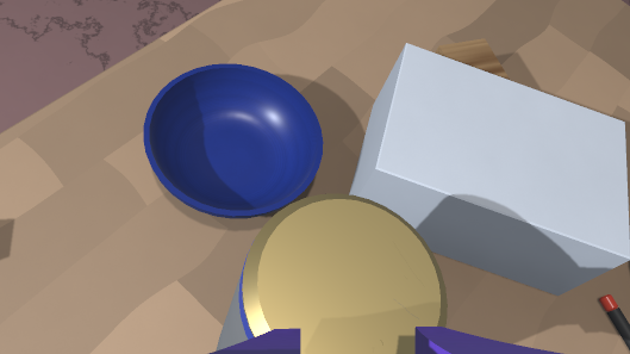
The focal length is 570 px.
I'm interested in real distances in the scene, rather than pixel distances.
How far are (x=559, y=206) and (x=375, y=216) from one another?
0.139 metres

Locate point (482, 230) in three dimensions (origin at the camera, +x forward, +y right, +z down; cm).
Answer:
(29.2, 8.6, 2.7)

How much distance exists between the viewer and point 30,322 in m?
0.261

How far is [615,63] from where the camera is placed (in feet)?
1.445

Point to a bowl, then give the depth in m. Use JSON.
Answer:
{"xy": [232, 141], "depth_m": 0.327}

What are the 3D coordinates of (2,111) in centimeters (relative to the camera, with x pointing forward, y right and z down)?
(102.4, -57.2, -12.0)

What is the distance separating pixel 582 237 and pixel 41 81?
3.441ft

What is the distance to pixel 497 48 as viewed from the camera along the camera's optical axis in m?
0.420

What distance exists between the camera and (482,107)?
30.4cm

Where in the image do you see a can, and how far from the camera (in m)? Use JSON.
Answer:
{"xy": [340, 289], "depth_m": 0.173}

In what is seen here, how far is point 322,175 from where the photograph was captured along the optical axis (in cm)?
33.4

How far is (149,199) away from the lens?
0.994ft

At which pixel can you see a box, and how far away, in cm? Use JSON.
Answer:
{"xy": [498, 172], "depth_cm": 28.6}

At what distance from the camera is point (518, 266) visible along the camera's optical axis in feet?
1.029

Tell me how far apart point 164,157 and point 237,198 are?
45 millimetres

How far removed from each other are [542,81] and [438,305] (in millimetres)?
288

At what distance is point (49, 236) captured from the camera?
11.10 inches
